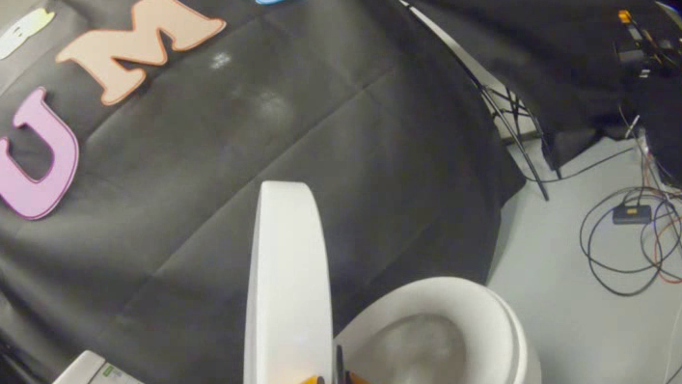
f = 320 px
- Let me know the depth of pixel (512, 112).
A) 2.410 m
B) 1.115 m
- B)
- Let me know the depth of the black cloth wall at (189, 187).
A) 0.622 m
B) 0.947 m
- A)
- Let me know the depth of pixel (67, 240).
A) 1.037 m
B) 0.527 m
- B)
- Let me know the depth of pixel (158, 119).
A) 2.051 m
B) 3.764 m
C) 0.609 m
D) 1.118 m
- C)
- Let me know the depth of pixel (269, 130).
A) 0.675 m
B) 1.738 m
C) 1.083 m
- A)
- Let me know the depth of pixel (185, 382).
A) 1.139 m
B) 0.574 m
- B)
